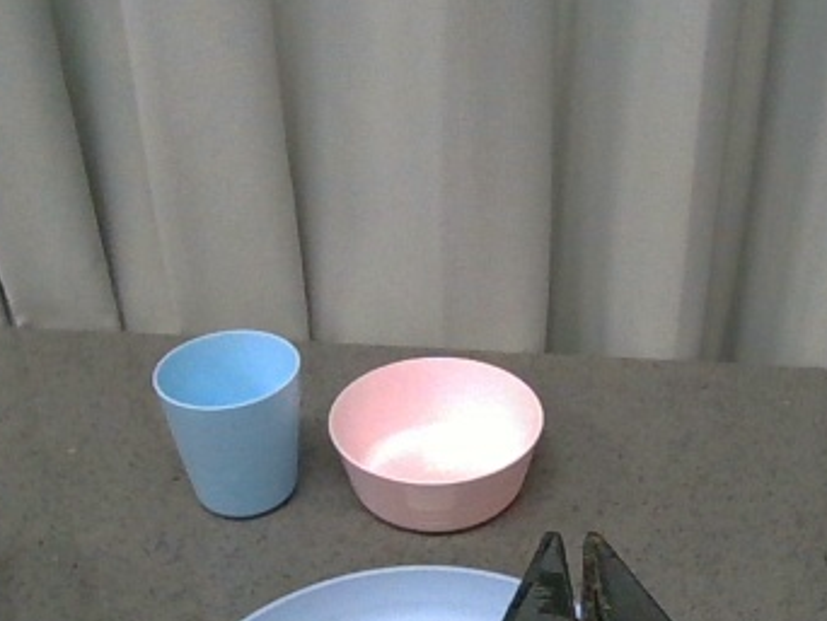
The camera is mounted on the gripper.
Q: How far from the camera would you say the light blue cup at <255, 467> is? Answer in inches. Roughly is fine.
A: approximately 20 in
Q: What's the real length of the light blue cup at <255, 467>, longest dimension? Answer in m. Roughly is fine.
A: approximately 0.11 m
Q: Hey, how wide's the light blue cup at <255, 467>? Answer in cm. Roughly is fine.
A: approximately 7 cm
